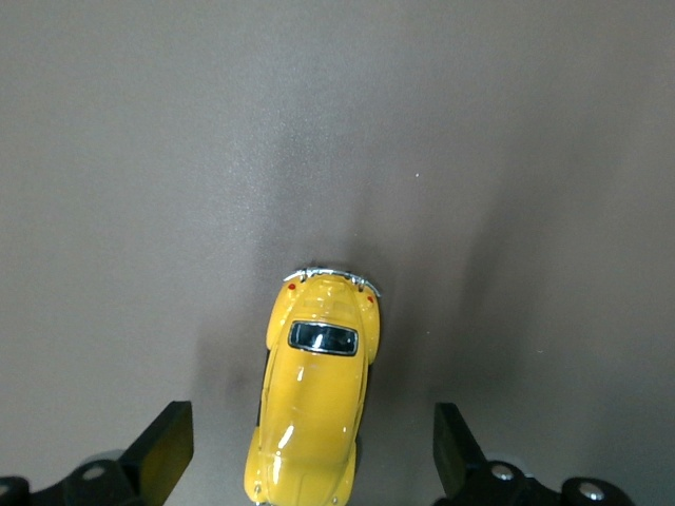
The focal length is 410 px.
**Question:** Compute the depth of the surface at column 450, row 85 in camera coordinates. Measure in millimetres. Tell me briefly.
**Answer:** Maybe 168 mm.

**Question:** Tell me how far into the scene the car at column 317, row 391 sits, measured from the camera. Measure in millimetres. Tell me briefly.
**Answer:** Roughly 152 mm from the viewpoint.

**Question:** Checking: how far is the surface at column 265, row 192 from my camera right now? Measure in millimetres. Answer in a sentence.
**Answer:** It's 172 mm away.

**Question:** Looking at this photo, what's the depth of the surface at column 338, row 444? Measure in millimetres. Answer in a sentence.
**Answer:** That's 155 mm.

**Question:** How far does the camera sit from the surface at column 302, row 125? Measure in millimetres. Answer in a sentence.
**Answer:** The camera is 169 mm from the surface at column 302, row 125.

